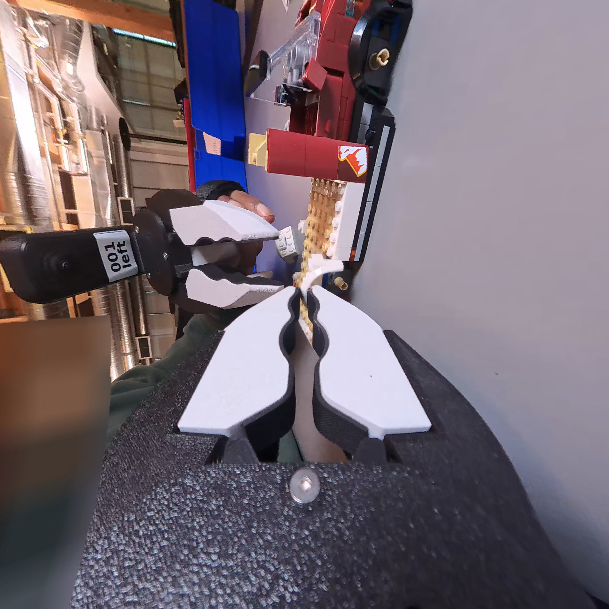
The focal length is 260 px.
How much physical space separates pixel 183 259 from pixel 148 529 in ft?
0.669

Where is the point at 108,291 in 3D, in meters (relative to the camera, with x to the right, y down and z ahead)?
(-3.615, -0.259, 4.781)

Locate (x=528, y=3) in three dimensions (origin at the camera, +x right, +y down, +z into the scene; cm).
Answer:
(6.0, -8.0, 6.9)

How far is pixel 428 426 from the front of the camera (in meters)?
0.064

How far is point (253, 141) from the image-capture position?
0.494 feet

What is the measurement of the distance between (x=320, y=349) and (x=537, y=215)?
7.8cm

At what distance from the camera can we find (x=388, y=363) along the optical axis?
0.082 m

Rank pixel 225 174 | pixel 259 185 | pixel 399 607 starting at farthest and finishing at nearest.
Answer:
pixel 225 174
pixel 259 185
pixel 399 607

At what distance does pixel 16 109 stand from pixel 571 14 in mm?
4408

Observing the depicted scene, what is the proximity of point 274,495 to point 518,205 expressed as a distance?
9.6 cm

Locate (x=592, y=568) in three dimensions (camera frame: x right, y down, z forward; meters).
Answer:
(0.070, 0.064, 0.063)

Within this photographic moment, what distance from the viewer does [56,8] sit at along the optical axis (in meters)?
3.008

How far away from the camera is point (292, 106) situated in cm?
14.3

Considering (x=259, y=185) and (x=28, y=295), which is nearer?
(x=28, y=295)

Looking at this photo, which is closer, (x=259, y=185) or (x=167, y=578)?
(x=167, y=578)

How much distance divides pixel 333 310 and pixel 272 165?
0.067 m

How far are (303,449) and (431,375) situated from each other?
0.250m

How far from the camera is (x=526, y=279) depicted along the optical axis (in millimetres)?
73

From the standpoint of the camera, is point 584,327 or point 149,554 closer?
point 149,554

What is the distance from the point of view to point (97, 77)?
4238 mm

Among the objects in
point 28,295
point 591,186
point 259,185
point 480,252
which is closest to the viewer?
point 591,186

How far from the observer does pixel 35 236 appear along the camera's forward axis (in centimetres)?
16.4

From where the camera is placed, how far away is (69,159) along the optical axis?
4.477 metres
